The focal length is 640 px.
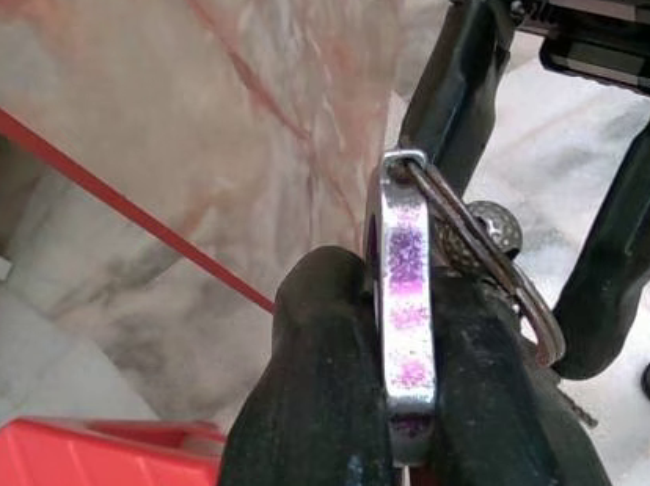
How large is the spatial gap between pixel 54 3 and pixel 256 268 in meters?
0.244

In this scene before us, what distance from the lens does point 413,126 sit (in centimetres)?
15.3

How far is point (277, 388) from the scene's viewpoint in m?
0.065

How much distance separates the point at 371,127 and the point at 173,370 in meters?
0.475

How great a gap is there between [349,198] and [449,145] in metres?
0.543

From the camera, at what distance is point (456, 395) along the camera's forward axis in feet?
0.211

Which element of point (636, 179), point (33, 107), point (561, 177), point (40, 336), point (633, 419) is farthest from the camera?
point (40, 336)

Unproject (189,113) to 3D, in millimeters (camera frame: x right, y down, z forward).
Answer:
(-89, -84, 421)

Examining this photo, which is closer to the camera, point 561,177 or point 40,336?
point 561,177

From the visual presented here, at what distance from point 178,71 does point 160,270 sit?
2.187 ft

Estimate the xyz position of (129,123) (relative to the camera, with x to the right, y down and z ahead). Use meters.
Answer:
(-0.111, -0.068, 0.366)

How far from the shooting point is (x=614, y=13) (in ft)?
0.449

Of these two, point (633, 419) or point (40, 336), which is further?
point (40, 336)

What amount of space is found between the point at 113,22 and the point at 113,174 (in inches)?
3.32

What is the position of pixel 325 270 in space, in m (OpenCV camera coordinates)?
(0.000, 0.004, 0.084)

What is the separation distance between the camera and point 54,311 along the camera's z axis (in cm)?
106.7

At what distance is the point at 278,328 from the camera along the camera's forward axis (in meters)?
0.077

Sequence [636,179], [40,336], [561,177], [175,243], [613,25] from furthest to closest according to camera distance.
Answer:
[40,336] > [561,177] > [175,243] > [613,25] > [636,179]

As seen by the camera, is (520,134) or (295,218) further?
(520,134)

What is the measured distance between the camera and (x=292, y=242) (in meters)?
0.560

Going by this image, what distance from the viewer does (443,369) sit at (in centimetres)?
6.8

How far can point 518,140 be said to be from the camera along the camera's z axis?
0.953m

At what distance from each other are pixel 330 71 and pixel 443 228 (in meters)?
0.591
